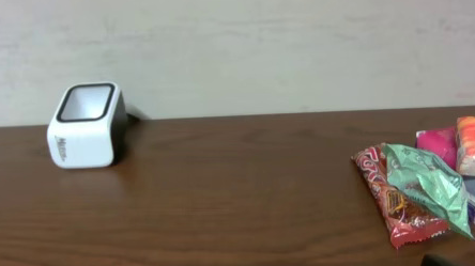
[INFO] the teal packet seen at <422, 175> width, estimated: 4.8 cm
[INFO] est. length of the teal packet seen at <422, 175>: 10.6 cm
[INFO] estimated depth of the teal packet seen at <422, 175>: 34.7 cm
